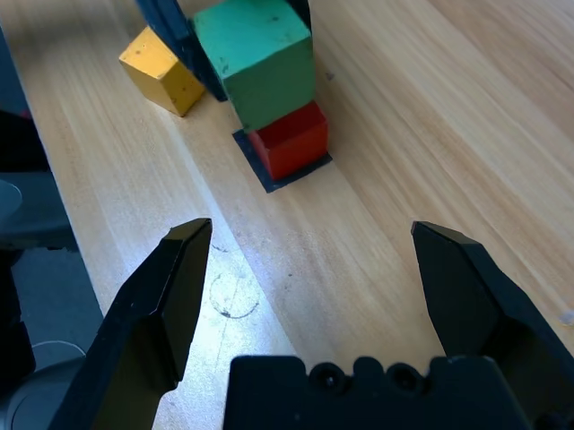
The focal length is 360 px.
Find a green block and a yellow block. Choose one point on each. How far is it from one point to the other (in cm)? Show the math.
Green block: pixel (256, 40), depth ≈ 14.3 cm
Yellow block: pixel (166, 82), depth ≈ 23.0 cm
Difference in the image plane ≈ 6.6 cm
Depth difference = 23.0 - 14.3 = 8.7 cm
Total distance = sqrt(difference in the image plane^2 + depth difference^2) = sqrt(6.6^2 + 8.7^2) = 10.9 cm
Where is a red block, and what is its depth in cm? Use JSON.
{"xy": [290, 143], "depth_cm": 20.5}
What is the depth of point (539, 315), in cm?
7.8
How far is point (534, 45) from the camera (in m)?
0.255
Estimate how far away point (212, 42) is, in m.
0.146
